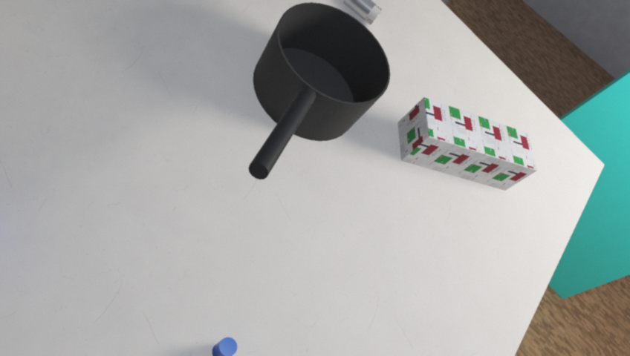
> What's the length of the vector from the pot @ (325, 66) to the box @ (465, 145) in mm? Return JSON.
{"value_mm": 243}
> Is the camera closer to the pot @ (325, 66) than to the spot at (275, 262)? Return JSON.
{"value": false}
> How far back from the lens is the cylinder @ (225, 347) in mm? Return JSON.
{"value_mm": 545}
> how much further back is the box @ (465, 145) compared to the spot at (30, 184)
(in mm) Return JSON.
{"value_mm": 229}
